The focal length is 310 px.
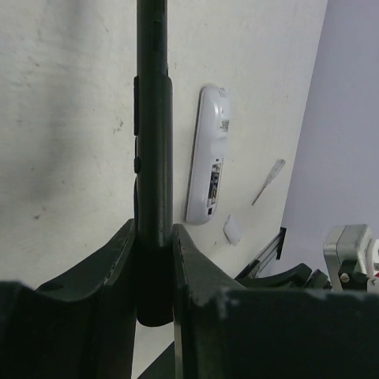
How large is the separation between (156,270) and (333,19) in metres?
0.80

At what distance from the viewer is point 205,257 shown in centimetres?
9.9

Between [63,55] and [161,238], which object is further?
[63,55]

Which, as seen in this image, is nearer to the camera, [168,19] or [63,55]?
[63,55]

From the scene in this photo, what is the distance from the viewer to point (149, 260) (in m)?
0.11

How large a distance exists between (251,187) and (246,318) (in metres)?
0.49

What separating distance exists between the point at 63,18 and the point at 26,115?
0.06m

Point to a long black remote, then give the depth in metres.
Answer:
(153,119), 0.109 metres

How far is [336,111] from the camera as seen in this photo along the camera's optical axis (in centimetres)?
73.8

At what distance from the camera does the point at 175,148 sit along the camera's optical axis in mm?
284

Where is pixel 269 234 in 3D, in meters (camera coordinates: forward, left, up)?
(0.720, -0.181, -0.102)

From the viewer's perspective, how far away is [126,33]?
0.20 m

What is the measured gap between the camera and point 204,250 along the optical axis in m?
0.40

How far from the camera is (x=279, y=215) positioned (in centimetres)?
76.8

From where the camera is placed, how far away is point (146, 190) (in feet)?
0.35

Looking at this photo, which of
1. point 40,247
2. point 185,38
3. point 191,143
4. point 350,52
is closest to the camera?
point 40,247

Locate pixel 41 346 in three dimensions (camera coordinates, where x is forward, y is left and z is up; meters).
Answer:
(0.039, 0.020, -0.021)

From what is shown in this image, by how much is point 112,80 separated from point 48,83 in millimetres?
48

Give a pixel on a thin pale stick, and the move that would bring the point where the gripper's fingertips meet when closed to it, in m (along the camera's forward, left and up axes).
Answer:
[267,180], offset (0.442, -0.160, 0.034)
